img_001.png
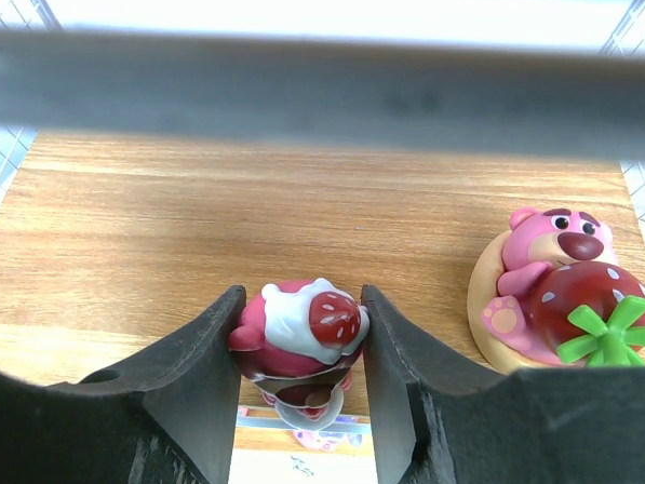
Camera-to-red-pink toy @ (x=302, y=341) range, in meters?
0.112
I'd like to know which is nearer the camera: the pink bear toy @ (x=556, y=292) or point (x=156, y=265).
pink bear toy @ (x=556, y=292)
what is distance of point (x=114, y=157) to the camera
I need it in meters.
0.206
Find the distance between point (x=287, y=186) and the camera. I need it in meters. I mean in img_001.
0.196
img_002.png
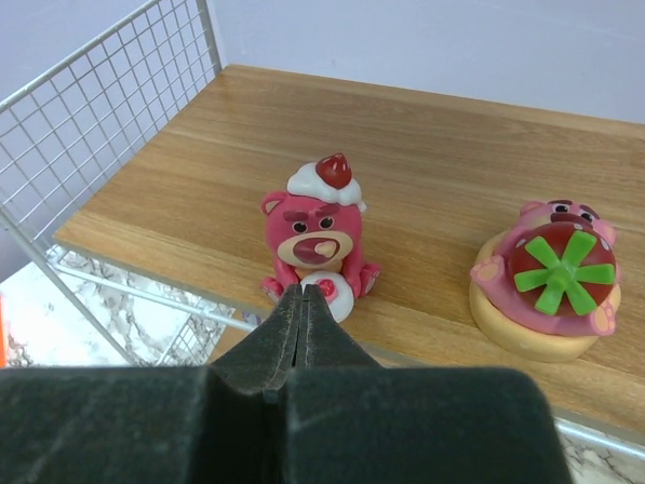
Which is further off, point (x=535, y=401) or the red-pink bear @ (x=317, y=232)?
red-pink bear @ (x=317, y=232)
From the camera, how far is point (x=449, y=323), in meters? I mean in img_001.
0.165
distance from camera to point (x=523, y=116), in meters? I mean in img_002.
0.258
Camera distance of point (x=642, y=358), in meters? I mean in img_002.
0.160
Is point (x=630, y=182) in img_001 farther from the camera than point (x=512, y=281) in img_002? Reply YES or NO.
YES.
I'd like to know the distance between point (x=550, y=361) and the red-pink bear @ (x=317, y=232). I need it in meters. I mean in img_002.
0.100
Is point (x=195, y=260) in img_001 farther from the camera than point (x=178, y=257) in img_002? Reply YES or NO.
NO.
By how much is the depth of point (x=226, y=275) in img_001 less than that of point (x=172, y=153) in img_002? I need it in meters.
0.087
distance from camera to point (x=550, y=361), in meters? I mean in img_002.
0.159
